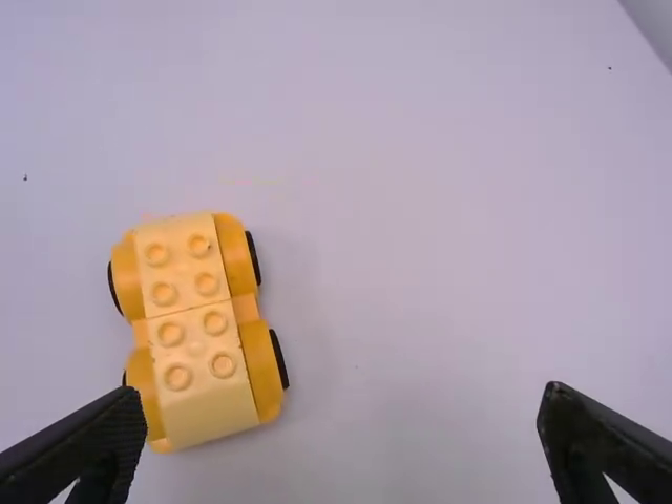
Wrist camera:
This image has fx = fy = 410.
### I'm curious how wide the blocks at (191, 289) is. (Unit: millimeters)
52 millimeters

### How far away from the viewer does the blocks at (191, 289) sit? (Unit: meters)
0.158 meters

